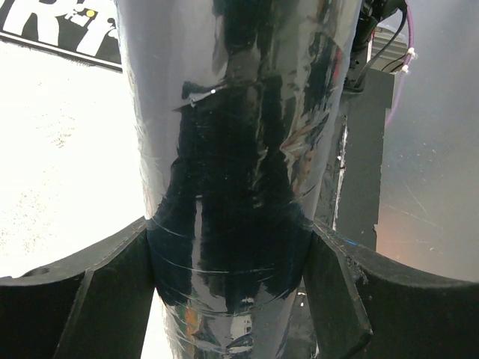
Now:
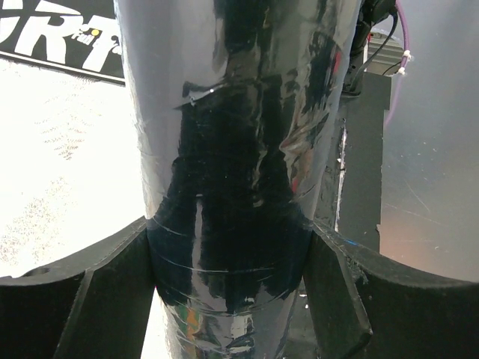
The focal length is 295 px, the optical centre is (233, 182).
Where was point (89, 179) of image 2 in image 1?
[83, 169]
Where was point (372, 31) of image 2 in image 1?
[378, 26]
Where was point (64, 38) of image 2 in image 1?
[57, 18]
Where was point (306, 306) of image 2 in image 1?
[302, 304]
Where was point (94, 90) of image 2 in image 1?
[89, 75]
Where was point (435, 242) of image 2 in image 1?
[431, 244]
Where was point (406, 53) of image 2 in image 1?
[410, 50]
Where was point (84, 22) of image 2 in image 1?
[78, 2]
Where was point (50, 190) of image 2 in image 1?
[41, 179]
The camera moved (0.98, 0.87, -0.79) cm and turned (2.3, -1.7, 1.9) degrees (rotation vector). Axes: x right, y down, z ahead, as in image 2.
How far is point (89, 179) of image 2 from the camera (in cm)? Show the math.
In image 1: (83, 169)
Lens distortion: small
Without the rotation = (83, 169) rotated by (-2.3, 1.7, -1.9) degrees = (94, 186)
Parallax in y = 186 - 179 = 7 px, too small to triangulate
Depth ~ 39.0 cm
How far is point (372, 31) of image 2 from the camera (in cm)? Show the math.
In image 1: (378, 26)
Lens distortion: small
Without the rotation = (378, 26) rotated by (-2.3, 1.7, -1.9) degrees = (381, 34)
Parallax in x = 381 - 372 = 9 px, too small to triangulate
Depth ~ 49.5 cm
